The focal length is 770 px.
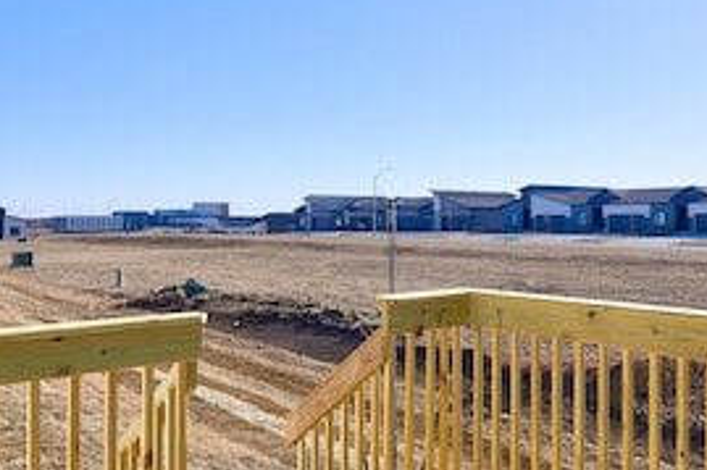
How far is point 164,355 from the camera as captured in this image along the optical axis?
9.49 ft

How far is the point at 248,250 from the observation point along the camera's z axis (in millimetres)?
34585

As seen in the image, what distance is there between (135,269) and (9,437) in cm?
1892

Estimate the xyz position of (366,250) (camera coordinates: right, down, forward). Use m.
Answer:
(0.73, 0.65, 31.86)

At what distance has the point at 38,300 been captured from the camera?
18480mm

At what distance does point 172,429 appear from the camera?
3.00 metres

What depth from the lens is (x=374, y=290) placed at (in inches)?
694

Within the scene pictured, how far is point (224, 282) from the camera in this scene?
805 inches

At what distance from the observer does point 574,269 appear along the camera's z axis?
20.8 m

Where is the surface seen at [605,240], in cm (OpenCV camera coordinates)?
(1310, 27, 3795)

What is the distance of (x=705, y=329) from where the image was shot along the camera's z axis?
2800mm

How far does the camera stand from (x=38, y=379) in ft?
8.56

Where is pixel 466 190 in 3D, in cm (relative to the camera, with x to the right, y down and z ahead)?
(1040, -399, 6756)
